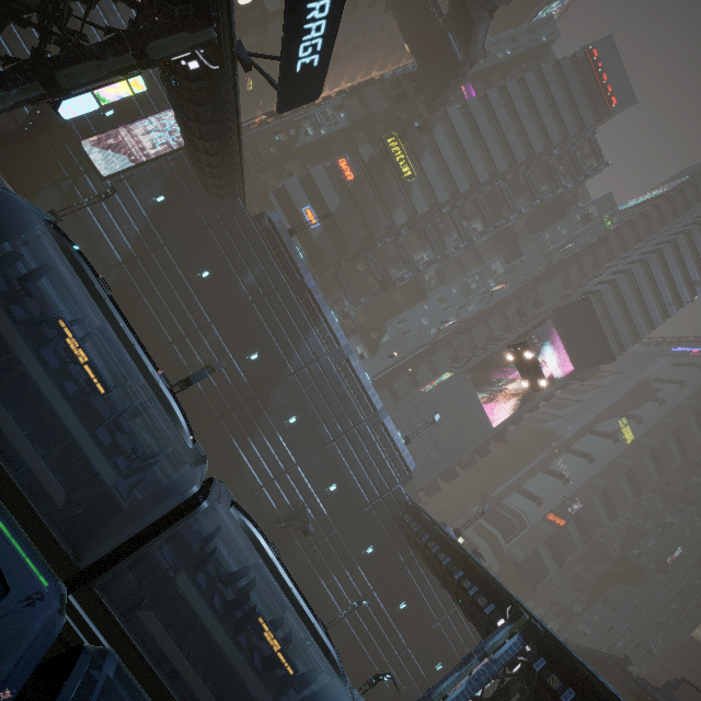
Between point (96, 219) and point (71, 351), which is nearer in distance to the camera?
point (71, 351)

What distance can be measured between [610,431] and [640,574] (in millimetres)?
23071

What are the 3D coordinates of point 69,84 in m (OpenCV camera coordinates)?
(-9.21, -8.70, 11.48)

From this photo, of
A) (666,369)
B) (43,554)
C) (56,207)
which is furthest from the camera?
(666,369)

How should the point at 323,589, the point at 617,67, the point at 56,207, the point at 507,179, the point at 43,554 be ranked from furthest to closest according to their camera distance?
1. the point at 617,67
2. the point at 507,179
3. the point at 323,589
4. the point at 56,207
5. the point at 43,554

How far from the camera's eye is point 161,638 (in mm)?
8062

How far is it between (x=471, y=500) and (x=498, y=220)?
1856 inches

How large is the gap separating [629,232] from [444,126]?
34.7 metres

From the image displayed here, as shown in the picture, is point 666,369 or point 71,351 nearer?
point 71,351

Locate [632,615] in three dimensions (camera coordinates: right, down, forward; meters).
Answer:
(42.98, 40.31, 53.41)

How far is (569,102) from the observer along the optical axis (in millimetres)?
44625

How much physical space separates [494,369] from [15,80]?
67802mm

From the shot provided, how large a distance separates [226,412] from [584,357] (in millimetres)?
44676

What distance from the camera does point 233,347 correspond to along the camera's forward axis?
2502cm

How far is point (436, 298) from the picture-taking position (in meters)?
43.0

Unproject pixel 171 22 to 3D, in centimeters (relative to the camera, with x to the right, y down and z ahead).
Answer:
(-585, -1072, 1145)

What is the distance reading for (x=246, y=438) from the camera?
25.1 metres

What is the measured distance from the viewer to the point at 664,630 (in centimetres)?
5472

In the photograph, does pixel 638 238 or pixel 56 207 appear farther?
pixel 638 238

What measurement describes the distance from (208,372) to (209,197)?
16452 millimetres

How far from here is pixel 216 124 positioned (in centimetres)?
1656

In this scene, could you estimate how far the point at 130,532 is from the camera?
7.80 meters

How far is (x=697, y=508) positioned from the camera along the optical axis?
59.7 metres
